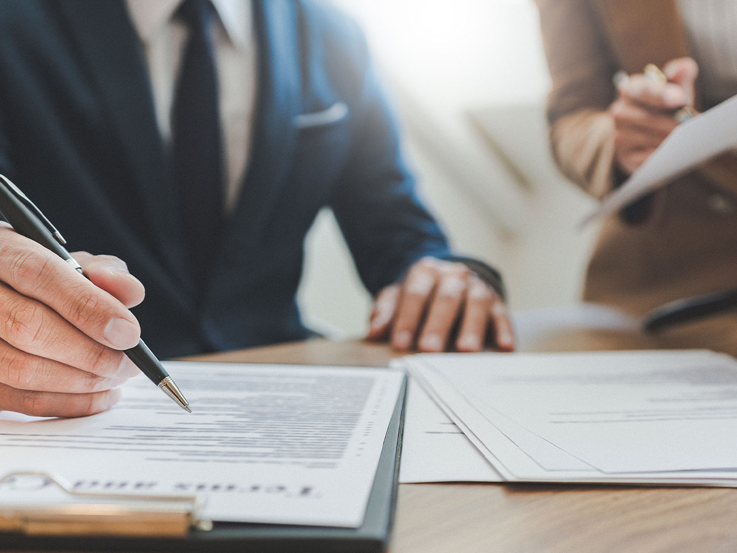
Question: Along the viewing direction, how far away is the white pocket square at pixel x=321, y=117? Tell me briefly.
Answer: The camera sees the white pocket square at pixel x=321, y=117 at a depth of 99.2 centimeters.

